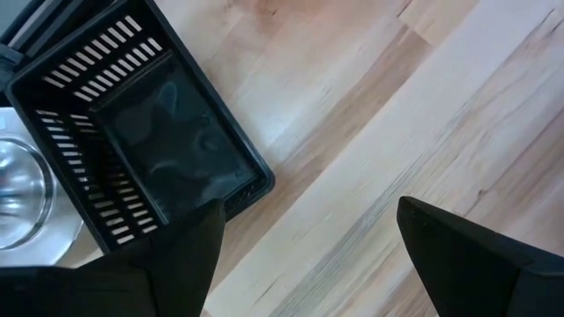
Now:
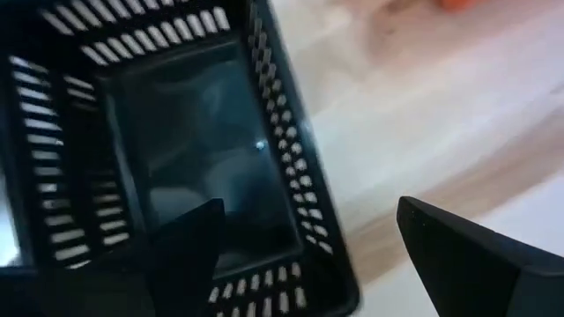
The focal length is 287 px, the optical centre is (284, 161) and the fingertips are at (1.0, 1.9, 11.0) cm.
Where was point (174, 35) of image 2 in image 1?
[128, 66]
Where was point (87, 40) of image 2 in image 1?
[75, 87]
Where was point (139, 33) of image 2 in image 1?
[105, 72]
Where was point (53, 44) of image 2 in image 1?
[55, 96]
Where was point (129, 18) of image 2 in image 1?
[94, 64]
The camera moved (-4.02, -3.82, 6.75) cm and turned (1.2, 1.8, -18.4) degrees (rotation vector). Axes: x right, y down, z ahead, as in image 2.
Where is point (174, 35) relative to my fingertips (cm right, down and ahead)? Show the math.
Same point in image 1: (128, 66)
Lens distortion: small
Without the rotation = (128, 66) rotated by (-1.2, -1.8, 18.4) degrees = (155, 25)
Shift in x = 155 - 174 = -19 px
Pixels from centre = 155 - 284 = -129 px
Depth = (focal length × move right - pixels from centre × move ahead) / shift = (287 × (-4.02) - (-129) × 6.75) / (-19) = (-1153.74 - (-870.75)) / (-19) = -282.99 / (-19) = 14.9 cm
Right of the camera = (x - centre x) × depth / focal length = (174 - 284) × 14.9 / 287 = -5.7 cm
Down from the camera = (y - centre y) × depth / focal length = (35 - 161) × 14.9 / 287 = -6.5 cm
Offset = (right, down, depth) - fingertips = (-5.7, -6.5, 14.9) - (1.0, 1.9, 11.0) = (-6.7, -8.4, 3.9) cm
Is that point where the fingertips would close? no
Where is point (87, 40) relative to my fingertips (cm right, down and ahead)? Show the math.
Same point in image 1: (75, 87)
Lens distortion: small, but the shift is too small to rely on once the turn is undone
Depth by eye ≈ 13.6 cm
Right of the camera ≈ -9.5 cm
Down from the camera ≈ -5.8 cm
Offset = (right, down, depth) - fingertips = (-9.5, -5.8, 13.6) - (1.0, 1.9, 11.0) = (-10.5, -7.7, 2.6) cm
Is that point where the fingertips would close? no
